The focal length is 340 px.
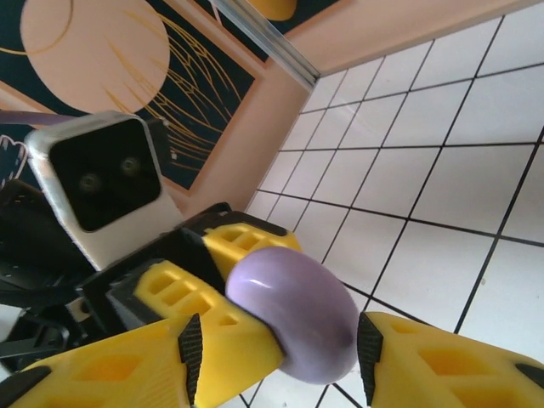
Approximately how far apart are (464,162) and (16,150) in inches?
27.57

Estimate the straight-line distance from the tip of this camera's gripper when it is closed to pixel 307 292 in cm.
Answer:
1.4

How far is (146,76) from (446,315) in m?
0.670

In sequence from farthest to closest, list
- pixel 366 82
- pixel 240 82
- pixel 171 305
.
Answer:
1. pixel 240 82
2. pixel 366 82
3. pixel 171 305

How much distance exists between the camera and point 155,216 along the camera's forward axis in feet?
0.555

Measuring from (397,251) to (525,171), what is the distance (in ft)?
0.471

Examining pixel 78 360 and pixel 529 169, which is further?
pixel 529 169

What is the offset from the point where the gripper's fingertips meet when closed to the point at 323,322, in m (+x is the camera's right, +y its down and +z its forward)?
(0.013, -0.001, 0.003)

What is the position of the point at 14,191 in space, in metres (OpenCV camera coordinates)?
(-0.155, -0.010, 0.200)

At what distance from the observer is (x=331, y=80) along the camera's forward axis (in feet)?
2.370

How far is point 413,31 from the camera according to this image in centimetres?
56.4

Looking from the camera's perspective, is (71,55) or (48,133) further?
(71,55)

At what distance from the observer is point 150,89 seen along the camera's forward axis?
2.256 feet

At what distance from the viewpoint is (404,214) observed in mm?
396

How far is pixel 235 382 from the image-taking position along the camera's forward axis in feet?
0.337

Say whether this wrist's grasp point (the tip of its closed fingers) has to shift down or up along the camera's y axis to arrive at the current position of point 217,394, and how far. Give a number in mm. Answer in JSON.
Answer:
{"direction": "down", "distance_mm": 24}

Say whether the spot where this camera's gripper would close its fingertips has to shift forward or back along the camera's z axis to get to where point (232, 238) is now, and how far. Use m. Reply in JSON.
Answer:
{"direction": "forward", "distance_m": 0.063}

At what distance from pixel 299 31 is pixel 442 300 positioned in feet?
2.081

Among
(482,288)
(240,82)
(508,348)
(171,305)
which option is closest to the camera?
(171,305)

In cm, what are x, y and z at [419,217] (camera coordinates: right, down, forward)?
(16.7, 1.1, 37.8)

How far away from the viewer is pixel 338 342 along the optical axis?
0.317 ft

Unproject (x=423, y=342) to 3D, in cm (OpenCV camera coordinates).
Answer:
(3.2, 2.8, 7.0)

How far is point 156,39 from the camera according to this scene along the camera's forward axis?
0.680m

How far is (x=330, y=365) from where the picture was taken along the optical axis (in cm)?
9.9

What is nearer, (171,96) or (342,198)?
(342,198)

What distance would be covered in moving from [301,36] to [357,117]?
0.291 m

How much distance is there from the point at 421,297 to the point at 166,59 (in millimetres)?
652
